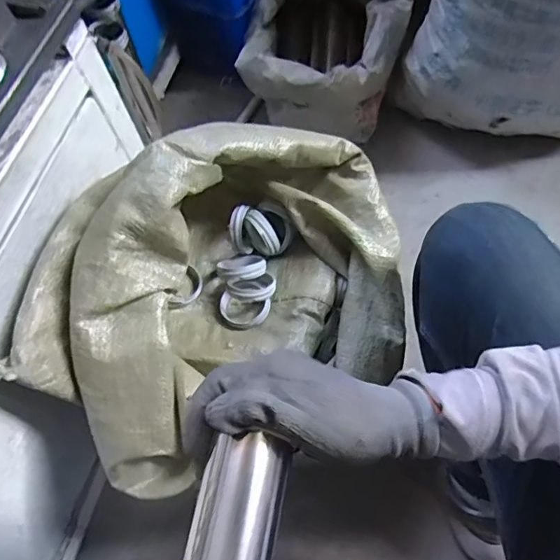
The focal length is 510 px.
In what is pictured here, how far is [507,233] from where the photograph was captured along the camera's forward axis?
1.466 ft

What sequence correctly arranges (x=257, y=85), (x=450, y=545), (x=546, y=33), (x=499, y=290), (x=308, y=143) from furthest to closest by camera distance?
(x=257, y=85) → (x=546, y=33) → (x=450, y=545) → (x=308, y=143) → (x=499, y=290)

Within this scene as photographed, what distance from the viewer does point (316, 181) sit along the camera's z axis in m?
0.641

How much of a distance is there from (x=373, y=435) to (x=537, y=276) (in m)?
0.237

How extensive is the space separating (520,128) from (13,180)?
2.957 ft

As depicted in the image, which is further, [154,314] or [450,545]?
[450,545]

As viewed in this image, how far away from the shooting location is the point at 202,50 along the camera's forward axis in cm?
121.8

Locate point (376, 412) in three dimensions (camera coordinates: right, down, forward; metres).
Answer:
(0.060, 0.082, 0.304)

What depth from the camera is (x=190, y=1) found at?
45.05 inches

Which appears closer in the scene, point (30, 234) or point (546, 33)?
point (30, 234)

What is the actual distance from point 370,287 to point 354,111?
1.954 feet

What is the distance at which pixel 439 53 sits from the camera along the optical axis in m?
0.964

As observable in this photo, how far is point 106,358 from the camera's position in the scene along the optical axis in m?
0.524

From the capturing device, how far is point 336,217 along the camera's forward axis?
600 millimetres

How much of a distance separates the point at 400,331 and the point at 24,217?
1.368 feet

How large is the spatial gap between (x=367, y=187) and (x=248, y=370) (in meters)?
0.370

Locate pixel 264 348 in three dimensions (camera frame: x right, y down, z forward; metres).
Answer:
(-0.016, 0.081, 0.590)

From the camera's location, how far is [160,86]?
4.077ft

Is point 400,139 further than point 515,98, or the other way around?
point 400,139

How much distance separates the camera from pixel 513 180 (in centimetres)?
103.9

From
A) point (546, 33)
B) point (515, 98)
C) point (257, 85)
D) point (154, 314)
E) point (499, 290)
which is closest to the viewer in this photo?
point (499, 290)

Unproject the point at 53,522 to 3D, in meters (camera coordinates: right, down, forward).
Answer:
(-0.287, 0.312, 0.665)

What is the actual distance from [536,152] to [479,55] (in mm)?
279
